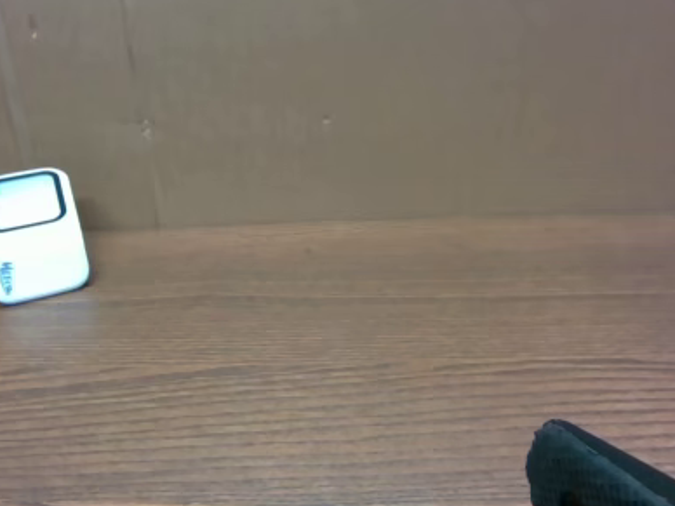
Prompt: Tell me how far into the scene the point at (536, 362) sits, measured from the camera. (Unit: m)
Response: 0.42 m

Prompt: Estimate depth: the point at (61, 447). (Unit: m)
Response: 0.34 m

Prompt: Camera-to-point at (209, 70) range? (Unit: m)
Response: 0.56 m

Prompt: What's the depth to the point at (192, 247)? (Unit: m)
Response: 0.59 m

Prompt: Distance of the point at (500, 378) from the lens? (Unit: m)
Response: 0.40 m

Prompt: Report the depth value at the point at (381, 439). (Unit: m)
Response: 0.35 m

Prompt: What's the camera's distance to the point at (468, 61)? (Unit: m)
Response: 0.57 m

